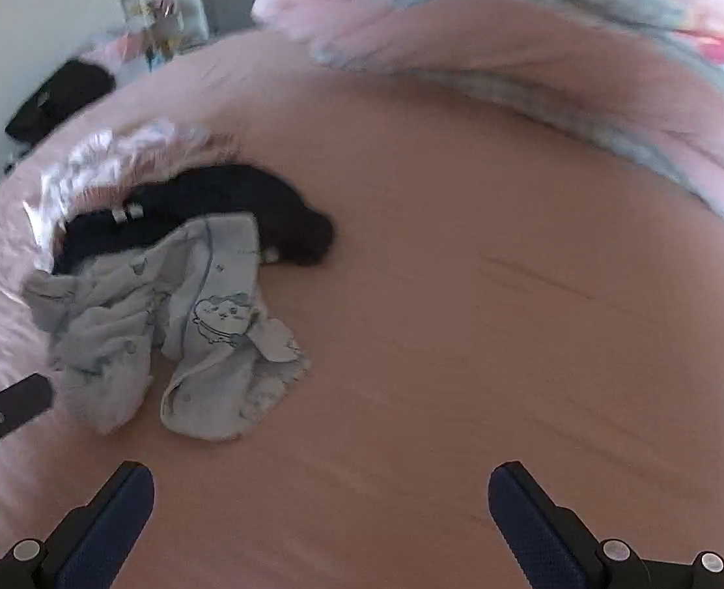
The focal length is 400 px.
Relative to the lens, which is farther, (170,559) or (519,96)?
(519,96)

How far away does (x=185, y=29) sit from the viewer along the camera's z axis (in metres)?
2.027

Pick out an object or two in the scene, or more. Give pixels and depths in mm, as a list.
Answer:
- grey garment (194,337): 244 mm

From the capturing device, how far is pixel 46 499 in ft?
0.599

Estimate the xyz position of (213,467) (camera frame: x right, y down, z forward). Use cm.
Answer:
(-8.6, 10.0, 20.9)

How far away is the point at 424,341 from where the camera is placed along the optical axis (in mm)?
267

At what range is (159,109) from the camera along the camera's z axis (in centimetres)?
58.5

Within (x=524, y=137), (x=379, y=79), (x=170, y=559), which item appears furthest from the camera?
(x=379, y=79)

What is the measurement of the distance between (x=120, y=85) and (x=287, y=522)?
7.189ft

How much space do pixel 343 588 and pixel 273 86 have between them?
67.0 cm

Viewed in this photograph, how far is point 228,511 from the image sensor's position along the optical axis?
0.191m

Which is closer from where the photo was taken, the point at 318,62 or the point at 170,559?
the point at 170,559

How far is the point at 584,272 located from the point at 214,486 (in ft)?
1.071

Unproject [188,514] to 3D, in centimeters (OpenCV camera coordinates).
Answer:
(-9.8, 12.3, 18.9)

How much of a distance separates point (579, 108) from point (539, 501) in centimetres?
56.6

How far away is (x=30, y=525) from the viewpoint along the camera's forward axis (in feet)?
0.551

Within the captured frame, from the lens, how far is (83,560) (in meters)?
0.057

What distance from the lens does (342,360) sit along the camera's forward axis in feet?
0.844
